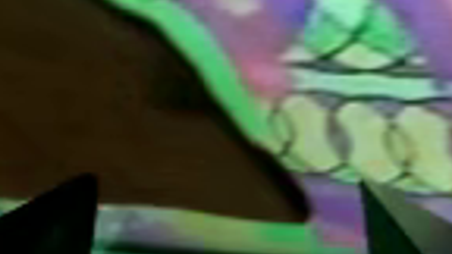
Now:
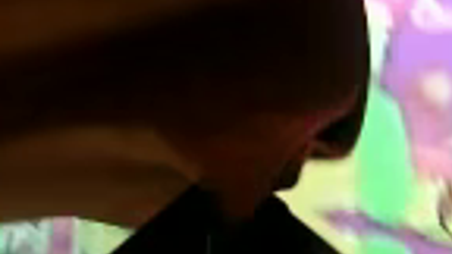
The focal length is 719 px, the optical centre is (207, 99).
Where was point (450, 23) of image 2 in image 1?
out of view
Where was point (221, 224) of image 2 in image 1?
on the gripper
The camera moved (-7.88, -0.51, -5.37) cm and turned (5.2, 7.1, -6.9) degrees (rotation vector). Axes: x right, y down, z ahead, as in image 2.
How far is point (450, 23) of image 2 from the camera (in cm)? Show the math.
Match in image 1: out of view, so can't triangulate
Estimated depth ≈ 19.8 cm
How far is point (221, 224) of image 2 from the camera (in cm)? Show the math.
Match in image 1: it moves with the camera, so can't triangulate
Estimated depth ≈ 14.6 cm
